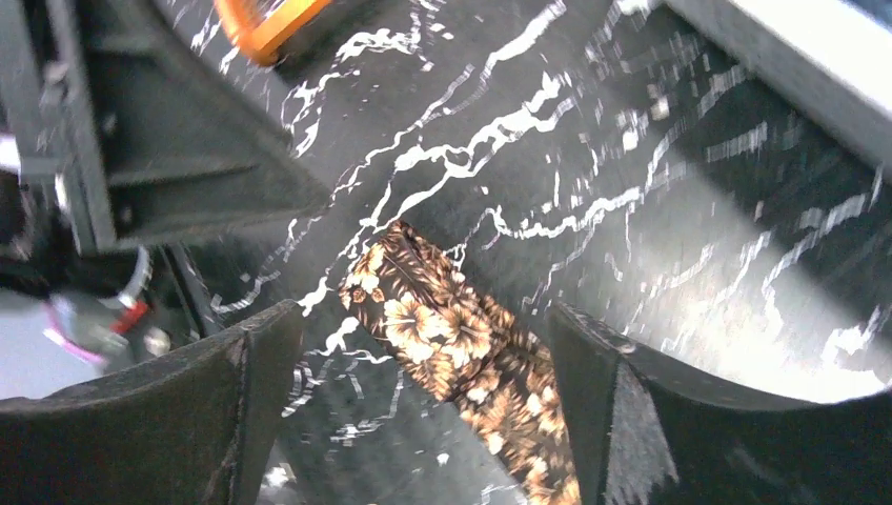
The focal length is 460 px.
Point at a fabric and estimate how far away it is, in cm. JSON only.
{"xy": [474, 360], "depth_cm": 21.7}
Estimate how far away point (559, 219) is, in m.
0.245
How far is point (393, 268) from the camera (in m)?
0.227
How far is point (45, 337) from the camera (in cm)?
41.7
